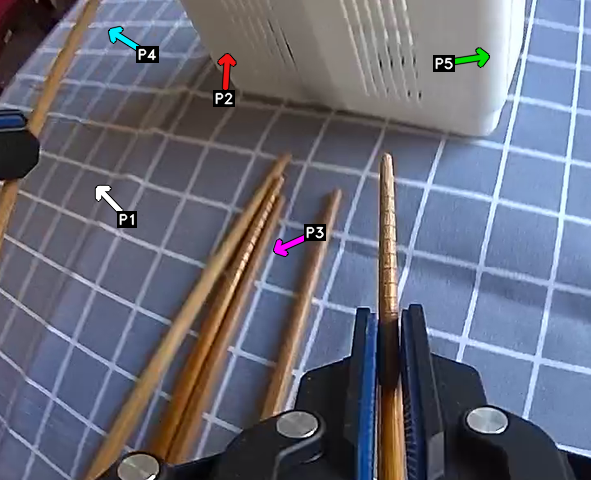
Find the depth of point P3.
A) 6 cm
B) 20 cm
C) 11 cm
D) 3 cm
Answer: B
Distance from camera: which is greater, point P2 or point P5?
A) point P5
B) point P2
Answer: B
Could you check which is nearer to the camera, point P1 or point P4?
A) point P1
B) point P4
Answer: A
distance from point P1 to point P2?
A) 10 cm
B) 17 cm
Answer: A
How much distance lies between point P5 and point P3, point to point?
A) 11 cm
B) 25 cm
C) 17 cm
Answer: A
